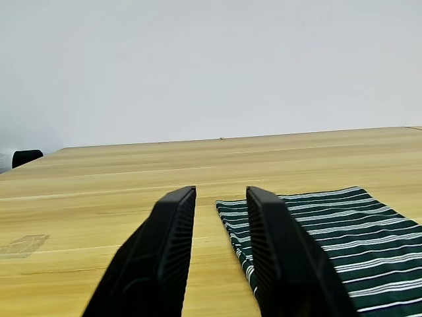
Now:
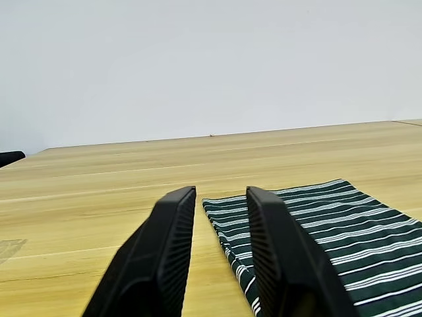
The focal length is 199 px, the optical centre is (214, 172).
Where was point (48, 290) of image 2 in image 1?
[70, 283]
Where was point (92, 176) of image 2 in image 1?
[108, 176]
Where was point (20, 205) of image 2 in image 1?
[42, 202]
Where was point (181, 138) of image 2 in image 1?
[193, 140]
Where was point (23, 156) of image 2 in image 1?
[41, 154]
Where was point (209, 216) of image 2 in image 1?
[222, 217]
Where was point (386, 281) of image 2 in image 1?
[396, 290]
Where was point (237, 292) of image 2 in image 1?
[247, 292]
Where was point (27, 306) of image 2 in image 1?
[51, 298]
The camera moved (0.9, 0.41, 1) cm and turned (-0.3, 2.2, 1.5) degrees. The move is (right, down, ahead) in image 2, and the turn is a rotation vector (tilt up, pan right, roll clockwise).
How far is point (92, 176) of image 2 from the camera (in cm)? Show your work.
Match in image 1: (108, 176)
Lens distortion: small
Corrected for the turn = (108, 176) rotated by (0.3, -2.2, -1.5) degrees = (98, 178)
Shift in x = 98 − 92 = 6 px, too small to triangulate
Depth ≈ 48.9 cm
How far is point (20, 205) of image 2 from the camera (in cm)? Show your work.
Match in image 1: (42, 202)
Lens distortion: small
Corrected for the turn = (42, 202) rotated by (0.3, -2.2, -1.5) degrees = (29, 207)
Shift in x = 29 − 20 = 9 px, too small to triangulate
Depth ≈ 37.6 cm
